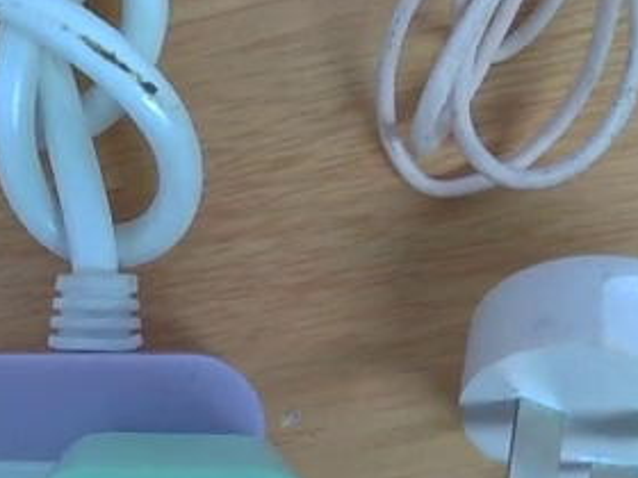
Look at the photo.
the spot at pixel column 295, row 406 depth estimate = 14.5 cm
the spot at pixel column 636, row 458-to-spot at pixel column 297, row 128 depth gap = 2.4 cm
point-to-point distance the spot at pixel column 636, row 458–the spot at pixel column 42, row 58 = 10.1 cm
d(the spot at pixel column 295, row 406, the spot at pixel column 297, row 128) = 4.6 cm
farther item, the spot at pixel column 42, row 58 vs the spot at pixel column 365, row 1 = The spot at pixel column 365, row 1
